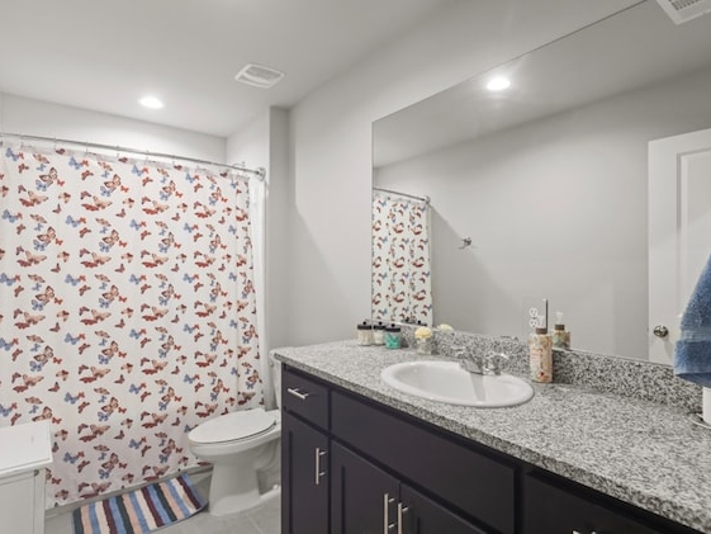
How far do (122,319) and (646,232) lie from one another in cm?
256

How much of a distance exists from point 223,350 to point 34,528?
4.42 feet

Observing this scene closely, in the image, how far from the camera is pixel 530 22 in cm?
149

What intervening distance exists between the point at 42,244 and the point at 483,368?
2303 millimetres

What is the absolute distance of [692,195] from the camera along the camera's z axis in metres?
1.12

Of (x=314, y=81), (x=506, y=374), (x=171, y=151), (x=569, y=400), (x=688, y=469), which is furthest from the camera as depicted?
(x=171, y=151)

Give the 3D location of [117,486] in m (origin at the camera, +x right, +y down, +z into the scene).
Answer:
(-1.40, 1.28, 2.34)

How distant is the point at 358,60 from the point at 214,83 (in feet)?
3.02

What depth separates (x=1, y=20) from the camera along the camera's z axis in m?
1.85

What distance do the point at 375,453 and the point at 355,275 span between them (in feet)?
3.82

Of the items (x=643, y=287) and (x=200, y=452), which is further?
(x=200, y=452)

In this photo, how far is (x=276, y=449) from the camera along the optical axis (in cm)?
256

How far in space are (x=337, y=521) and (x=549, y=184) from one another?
141 cm

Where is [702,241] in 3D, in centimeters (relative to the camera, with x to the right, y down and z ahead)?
(93, -7, 110)

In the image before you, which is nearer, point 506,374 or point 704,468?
point 704,468

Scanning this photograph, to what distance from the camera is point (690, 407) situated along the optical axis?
3.52 feet

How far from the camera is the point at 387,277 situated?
2091 mm

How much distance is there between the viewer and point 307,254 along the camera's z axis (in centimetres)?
270

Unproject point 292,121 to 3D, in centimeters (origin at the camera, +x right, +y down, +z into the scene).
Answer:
(-45, -103, 286)

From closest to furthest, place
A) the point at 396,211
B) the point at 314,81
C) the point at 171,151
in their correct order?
the point at 396,211 → the point at 314,81 → the point at 171,151

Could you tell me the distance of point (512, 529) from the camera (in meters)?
0.89

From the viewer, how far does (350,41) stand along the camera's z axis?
2.08m

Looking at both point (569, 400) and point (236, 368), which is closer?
point (569, 400)
